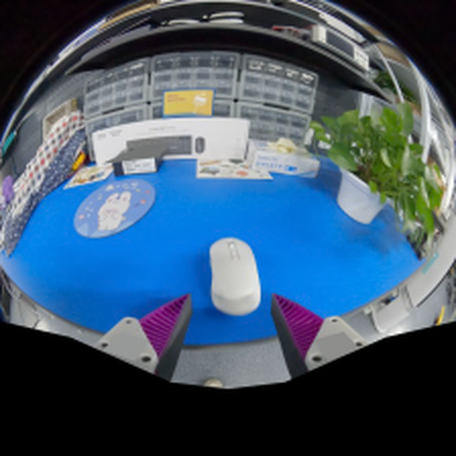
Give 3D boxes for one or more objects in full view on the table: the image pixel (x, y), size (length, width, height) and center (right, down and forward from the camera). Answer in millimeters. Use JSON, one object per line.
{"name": "white computer mouse", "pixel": [233, 265], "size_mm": [108, 57, 36], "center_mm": [7, 60, 225]}

